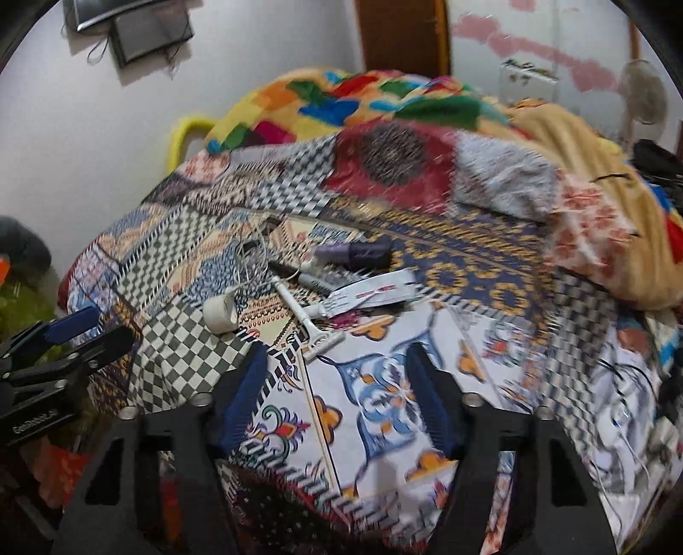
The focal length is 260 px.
lens-to-white razor at <307, 325> distance: 242 mm
real distance the white tape roll at <220, 314> to the white razor at <307, 325>: 86 mm
the white wrapper at <372, 295>–the Sharpie marker at <325, 280> distance: 59 mm
the spot at <369, 281> ↔ the spot at <190, 262> distance: 271 mm
Euclidean distance the spot at <518, 146> to the spot at <549, 228>: 136 mm
the Sharpie marker at <325, 280> observed depth: 273 mm
far object the white tape roll at <220, 314> vs the spot at <190, 262>: the spot at <190, 262>
z offset the spot at <518, 146> from the spot at <361, 495>: 141 mm
